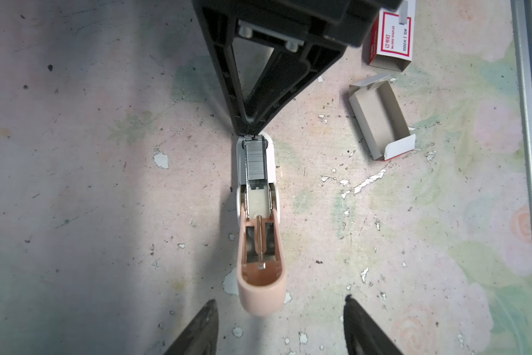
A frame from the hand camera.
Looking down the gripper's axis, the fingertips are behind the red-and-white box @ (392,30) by 13.4 centimetres.
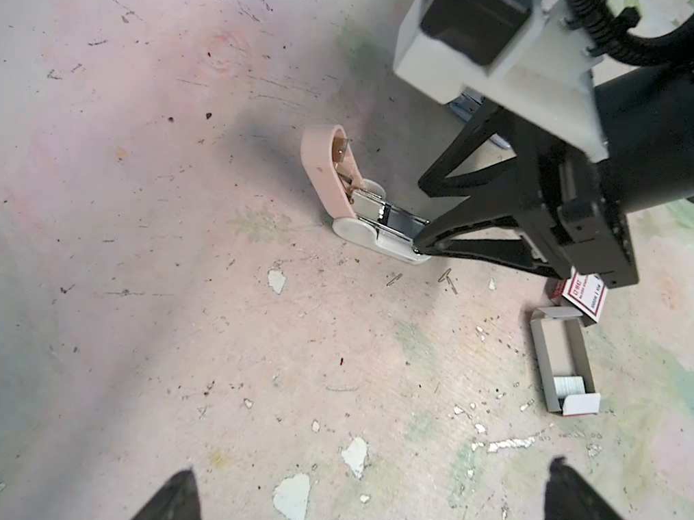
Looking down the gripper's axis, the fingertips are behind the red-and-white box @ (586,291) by 18.8 centimetres.
